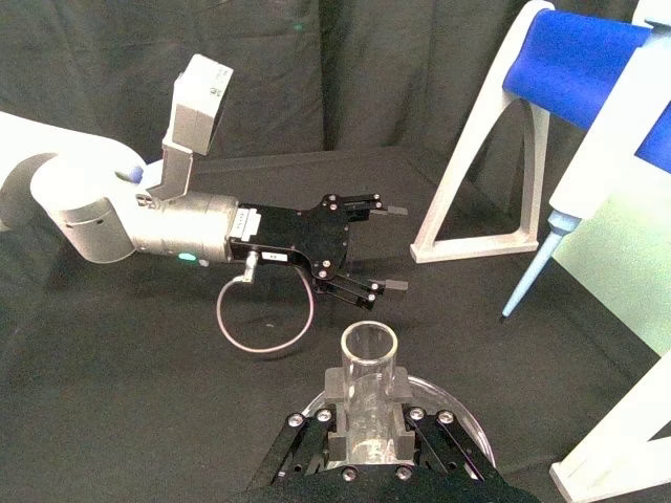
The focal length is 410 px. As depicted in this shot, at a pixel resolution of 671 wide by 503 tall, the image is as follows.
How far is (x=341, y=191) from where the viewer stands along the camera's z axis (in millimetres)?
647

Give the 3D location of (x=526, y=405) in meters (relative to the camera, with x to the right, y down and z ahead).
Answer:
(0.163, 0.130, 0.348)

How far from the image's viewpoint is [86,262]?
0.49 m

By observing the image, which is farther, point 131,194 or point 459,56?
point 459,56

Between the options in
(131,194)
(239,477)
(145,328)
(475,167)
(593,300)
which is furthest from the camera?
(475,167)

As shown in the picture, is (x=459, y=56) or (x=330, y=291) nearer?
(x=330, y=291)

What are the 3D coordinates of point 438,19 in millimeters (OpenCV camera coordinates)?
(166, -373, 655)

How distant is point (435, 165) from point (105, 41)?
0.55 metres

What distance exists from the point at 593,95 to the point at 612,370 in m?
0.24

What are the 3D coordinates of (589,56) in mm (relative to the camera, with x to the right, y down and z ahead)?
(187, -145, 301)

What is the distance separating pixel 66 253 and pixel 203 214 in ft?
0.93

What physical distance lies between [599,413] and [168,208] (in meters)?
0.39

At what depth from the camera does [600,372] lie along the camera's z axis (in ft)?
1.22

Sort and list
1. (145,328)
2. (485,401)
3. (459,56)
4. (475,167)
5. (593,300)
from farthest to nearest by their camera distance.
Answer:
1. (475,167)
2. (459,56)
3. (593,300)
4. (145,328)
5. (485,401)

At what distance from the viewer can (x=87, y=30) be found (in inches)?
23.28

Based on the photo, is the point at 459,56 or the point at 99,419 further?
the point at 459,56

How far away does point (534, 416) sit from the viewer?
1.111ft

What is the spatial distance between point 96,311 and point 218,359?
151 mm

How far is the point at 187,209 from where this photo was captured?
329 millimetres

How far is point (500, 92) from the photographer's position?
396 millimetres

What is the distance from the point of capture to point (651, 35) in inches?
8.94

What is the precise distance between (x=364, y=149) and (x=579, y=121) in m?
0.49

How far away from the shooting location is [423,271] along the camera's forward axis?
0.49 m
